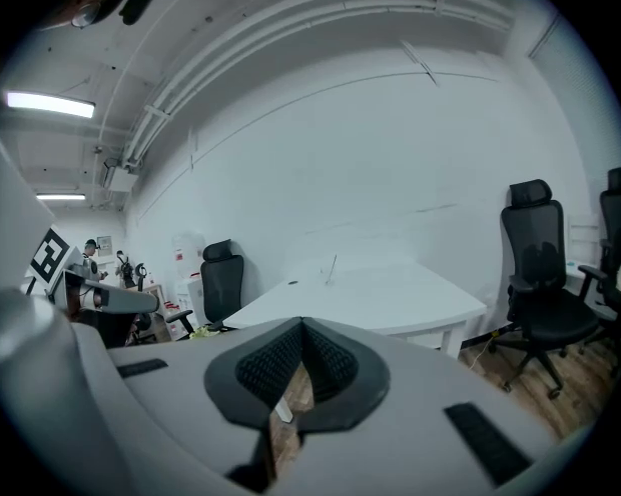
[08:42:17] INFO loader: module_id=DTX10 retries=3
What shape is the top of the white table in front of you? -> The white table's top is rectangular.
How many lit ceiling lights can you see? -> I can see two lit ceiling lights.
Can you tell me which is farther away, the surface at (344,353) or the table near (409,299)? -> table near (409,299)
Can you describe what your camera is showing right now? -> I see a fisheye view of a white-walled office with a white table, black mesh chairs, a wood-look floor, exposed ceiling pipes, and my gripper in the foreground.
Could you check if the surface at (271,280) is closer to the camera than 60 cm? Yes or no? -> no
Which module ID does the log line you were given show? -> DTX10
